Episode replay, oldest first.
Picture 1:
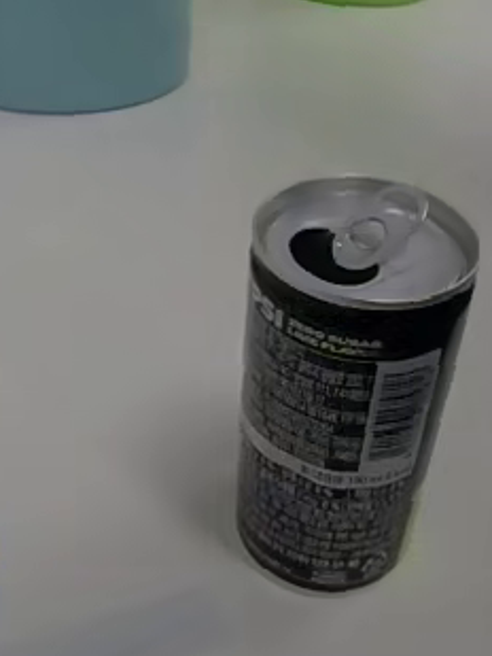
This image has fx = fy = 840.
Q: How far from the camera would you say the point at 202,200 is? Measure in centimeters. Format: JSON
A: {"value_cm": 39.6}
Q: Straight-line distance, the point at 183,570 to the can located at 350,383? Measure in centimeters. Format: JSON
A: {"value_cm": 8.7}
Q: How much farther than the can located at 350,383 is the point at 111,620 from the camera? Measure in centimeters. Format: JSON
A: {"value_cm": 4.2}
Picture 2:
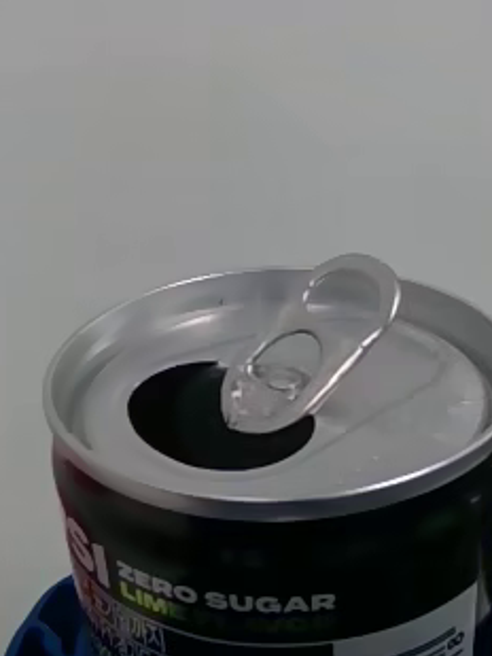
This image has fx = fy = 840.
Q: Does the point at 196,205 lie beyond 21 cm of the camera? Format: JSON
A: {"value": true}
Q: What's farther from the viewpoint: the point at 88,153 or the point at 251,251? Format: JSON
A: {"value": "point at 251,251"}
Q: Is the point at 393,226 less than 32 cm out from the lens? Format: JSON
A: {"value": false}
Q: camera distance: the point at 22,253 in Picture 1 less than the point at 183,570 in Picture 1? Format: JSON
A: {"value": false}
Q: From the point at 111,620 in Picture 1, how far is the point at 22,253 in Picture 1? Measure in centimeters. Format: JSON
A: {"value_cm": 18.3}
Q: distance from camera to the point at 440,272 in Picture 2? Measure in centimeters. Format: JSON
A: {"value_cm": 56.1}
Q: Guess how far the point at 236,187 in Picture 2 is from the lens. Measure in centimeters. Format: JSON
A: {"value_cm": 44.7}
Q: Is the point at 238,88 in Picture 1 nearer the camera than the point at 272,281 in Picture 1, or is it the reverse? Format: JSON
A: {"value": "point at 272,281 in Picture 1"}
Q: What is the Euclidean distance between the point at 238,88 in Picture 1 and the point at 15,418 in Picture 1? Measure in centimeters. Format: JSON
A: {"value_cm": 29.0}
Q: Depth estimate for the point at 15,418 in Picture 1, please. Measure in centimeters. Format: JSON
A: {"value_cm": 28.2}
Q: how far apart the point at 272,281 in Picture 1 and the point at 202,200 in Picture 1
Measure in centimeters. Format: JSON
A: {"value_cm": 22.3}
